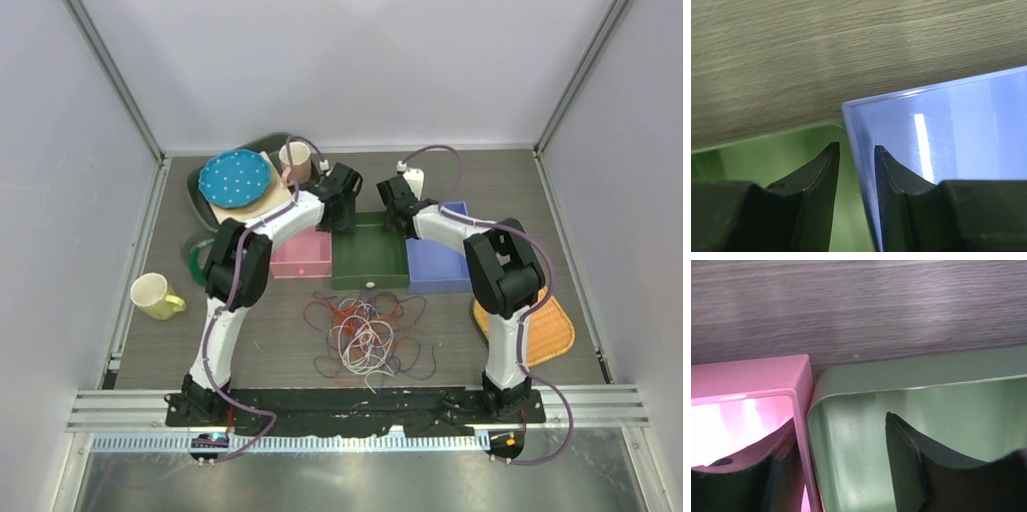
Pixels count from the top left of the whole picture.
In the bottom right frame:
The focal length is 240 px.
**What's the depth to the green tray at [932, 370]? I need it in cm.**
~13.4 centimeters

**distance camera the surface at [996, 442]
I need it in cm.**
~18.7 centimeters

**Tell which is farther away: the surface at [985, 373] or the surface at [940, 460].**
The surface at [985, 373]

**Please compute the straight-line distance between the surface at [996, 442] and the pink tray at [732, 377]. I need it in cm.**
~19.1 centimeters

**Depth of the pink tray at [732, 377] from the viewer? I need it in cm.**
~11.7 centimeters

